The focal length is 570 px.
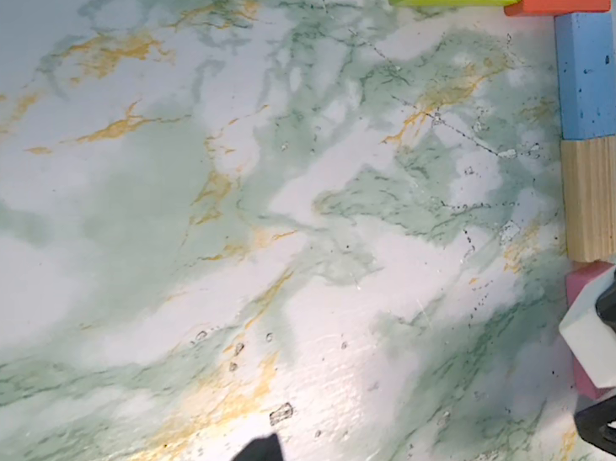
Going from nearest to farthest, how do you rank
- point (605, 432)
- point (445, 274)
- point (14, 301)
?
1. point (14, 301)
2. point (445, 274)
3. point (605, 432)

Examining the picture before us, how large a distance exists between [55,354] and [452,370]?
0.149m

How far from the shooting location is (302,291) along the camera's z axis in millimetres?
235

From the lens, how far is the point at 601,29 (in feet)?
0.821

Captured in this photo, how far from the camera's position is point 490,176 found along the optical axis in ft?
0.838

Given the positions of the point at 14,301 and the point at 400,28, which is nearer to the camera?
the point at 14,301

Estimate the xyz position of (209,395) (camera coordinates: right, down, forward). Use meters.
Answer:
(-0.030, 0.053, 0.230)

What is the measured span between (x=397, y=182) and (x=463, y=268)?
5.2cm

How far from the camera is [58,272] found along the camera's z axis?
21.0cm

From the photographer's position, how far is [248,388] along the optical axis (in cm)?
23.4

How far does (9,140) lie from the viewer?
7.91 inches

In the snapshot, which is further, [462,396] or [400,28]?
[462,396]

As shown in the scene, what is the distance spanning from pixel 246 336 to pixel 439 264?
83 millimetres

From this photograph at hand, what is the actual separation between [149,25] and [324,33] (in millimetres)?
60

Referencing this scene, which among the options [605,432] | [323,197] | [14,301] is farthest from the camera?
[605,432]

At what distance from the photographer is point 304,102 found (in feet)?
0.738

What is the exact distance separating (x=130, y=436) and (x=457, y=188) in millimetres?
146

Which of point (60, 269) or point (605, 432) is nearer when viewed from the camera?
point (60, 269)

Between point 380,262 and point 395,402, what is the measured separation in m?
0.057

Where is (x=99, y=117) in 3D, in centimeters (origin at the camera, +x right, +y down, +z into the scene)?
(-6.2, -3.5, 20.6)

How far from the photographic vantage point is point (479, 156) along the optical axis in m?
0.252

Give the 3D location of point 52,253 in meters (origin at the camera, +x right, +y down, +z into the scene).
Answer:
(-0.073, 0.005, 0.209)

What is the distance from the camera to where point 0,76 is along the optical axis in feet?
0.649
